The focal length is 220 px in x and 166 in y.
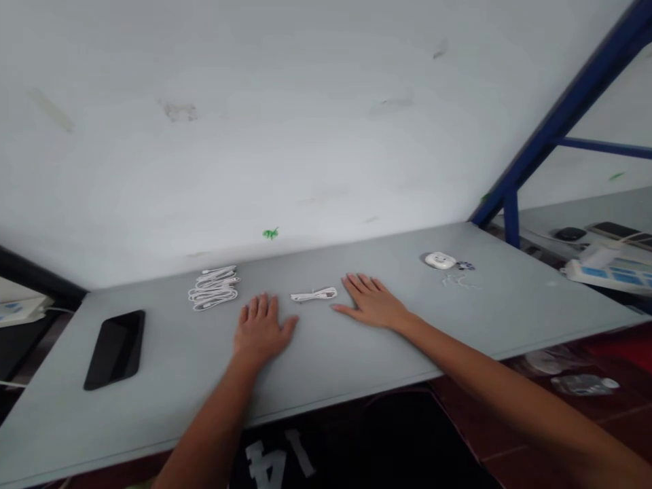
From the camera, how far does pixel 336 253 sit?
0.60 metres

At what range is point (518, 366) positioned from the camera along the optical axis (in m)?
1.00

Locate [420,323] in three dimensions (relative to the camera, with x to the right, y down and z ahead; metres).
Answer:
(0.154, 0.176, 0.393)

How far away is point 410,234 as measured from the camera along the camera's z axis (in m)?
0.66

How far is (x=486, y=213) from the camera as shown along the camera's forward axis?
26.72 inches

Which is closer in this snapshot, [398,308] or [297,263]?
[398,308]

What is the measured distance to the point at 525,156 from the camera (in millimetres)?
545

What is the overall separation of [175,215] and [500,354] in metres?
0.81

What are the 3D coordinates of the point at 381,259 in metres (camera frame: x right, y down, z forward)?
(0.137, 0.051, 0.583)

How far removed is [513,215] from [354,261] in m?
0.44

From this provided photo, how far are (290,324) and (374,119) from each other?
681 millimetres

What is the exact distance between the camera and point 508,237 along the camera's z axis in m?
0.65

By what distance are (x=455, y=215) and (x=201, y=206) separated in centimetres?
71.7

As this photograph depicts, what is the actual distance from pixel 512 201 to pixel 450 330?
460 millimetres

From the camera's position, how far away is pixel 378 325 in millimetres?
402

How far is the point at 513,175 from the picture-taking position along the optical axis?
0.59 metres

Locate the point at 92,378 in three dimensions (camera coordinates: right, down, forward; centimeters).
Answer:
(-41.4, 31.8, 33.6)

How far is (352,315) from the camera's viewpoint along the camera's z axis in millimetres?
422

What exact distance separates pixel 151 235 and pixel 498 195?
92.1cm
